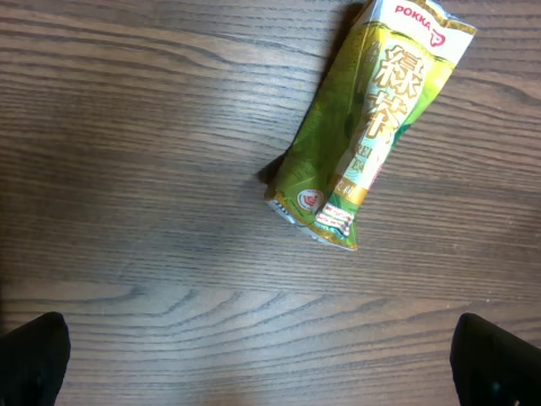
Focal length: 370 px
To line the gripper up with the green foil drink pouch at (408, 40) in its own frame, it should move 7.4 cm right and 6.6 cm up.
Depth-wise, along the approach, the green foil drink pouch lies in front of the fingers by 11.9 cm.
